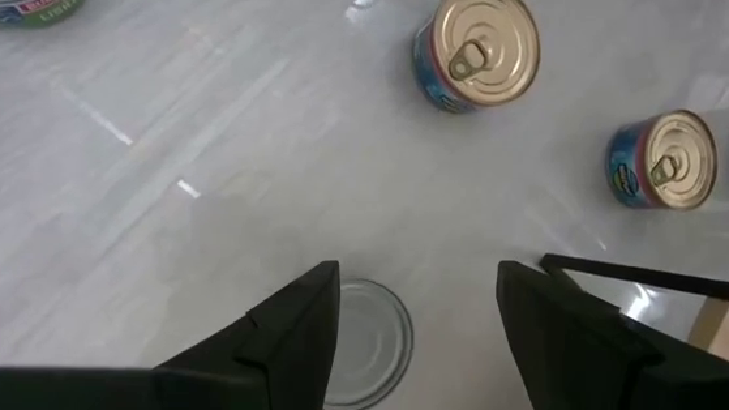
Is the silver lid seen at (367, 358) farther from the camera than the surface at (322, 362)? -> yes
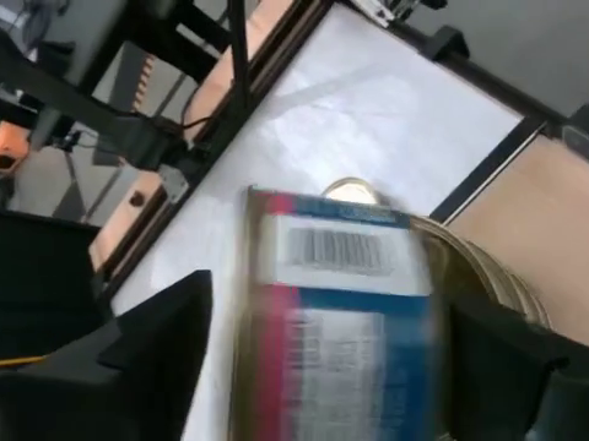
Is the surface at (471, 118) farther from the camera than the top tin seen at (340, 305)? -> yes
